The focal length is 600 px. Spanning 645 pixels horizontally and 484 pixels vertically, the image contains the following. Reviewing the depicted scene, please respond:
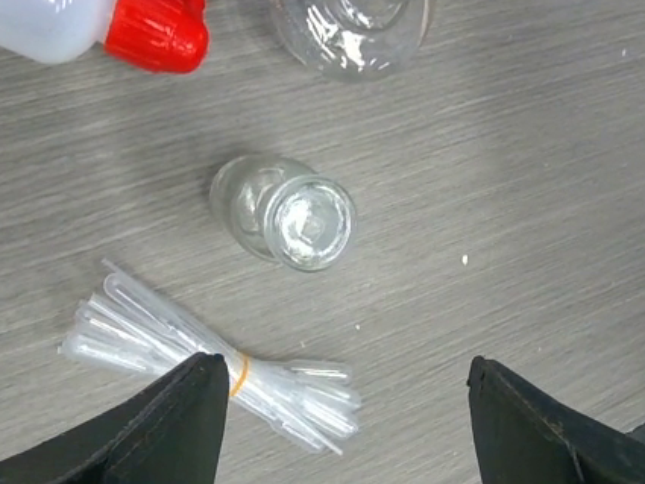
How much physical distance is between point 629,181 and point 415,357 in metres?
0.198

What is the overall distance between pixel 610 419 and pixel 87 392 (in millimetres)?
379

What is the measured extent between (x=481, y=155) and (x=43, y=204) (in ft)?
0.780

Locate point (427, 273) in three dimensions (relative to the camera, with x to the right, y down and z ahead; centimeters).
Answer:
(6.3, 2.0, 35.7)

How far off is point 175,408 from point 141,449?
0.054ft

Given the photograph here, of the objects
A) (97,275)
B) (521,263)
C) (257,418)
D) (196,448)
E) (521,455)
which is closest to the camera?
(521,455)

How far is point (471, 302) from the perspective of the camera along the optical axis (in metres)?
0.374

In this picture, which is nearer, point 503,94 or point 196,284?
point 196,284

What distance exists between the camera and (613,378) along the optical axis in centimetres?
43.6

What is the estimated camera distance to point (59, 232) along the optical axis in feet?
0.921

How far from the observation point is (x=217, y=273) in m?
0.311

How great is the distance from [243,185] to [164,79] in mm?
71

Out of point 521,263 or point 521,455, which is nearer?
point 521,455

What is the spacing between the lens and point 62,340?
0.287 metres

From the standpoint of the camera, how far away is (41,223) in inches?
10.92

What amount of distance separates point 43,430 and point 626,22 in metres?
0.415

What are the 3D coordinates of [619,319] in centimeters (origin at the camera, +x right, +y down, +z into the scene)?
(22.2, 5.7, 42.7)

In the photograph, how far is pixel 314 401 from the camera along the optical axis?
1.023 feet

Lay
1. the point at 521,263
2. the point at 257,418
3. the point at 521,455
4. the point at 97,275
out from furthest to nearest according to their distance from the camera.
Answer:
the point at 521,263
the point at 257,418
the point at 97,275
the point at 521,455

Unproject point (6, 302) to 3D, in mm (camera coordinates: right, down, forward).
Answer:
(-143, 28, 277)

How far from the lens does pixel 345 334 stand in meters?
0.344

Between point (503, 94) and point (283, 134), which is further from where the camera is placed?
point (503, 94)

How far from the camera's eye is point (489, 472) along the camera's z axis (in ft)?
0.396
